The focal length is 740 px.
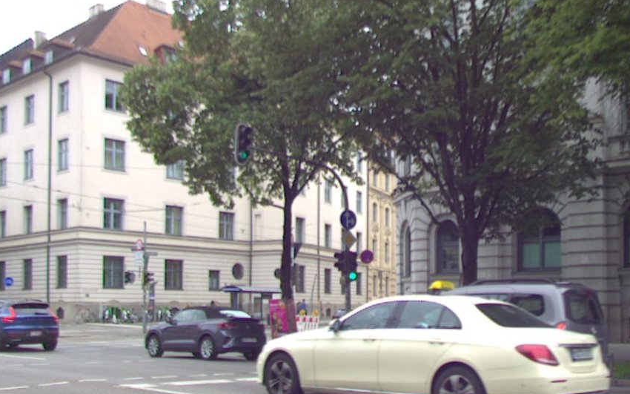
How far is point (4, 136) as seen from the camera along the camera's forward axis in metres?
62.9

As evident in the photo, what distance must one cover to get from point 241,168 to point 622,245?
13.4 m

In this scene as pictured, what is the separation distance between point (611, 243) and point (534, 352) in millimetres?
19417

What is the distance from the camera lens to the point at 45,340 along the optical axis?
2306 centimetres

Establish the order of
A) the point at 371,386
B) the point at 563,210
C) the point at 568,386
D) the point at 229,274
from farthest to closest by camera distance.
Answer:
the point at 229,274, the point at 563,210, the point at 371,386, the point at 568,386

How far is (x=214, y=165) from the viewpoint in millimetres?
23291

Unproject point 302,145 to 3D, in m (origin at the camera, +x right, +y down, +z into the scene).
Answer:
(-0.34, -1.52, 23.32)

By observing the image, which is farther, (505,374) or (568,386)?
(505,374)

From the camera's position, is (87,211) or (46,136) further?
(46,136)

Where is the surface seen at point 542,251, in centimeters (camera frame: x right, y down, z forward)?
(859, 195, 2737)

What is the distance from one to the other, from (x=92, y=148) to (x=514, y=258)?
35308mm

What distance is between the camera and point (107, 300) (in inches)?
2096

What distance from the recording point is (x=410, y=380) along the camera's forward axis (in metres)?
8.32

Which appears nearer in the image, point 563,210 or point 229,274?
point 563,210

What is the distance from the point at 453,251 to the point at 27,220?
36844 millimetres

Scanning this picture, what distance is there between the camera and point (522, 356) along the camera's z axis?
7334 mm

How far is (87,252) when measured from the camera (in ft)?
173

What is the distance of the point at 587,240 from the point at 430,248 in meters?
7.35

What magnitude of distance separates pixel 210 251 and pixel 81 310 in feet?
38.8

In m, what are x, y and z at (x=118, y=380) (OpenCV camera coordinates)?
(-3.56, 3.23, 13.43)

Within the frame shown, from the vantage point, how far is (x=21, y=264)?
58.6 m

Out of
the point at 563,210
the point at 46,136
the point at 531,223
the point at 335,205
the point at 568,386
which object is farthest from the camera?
the point at 335,205

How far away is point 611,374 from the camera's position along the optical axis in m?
6.99
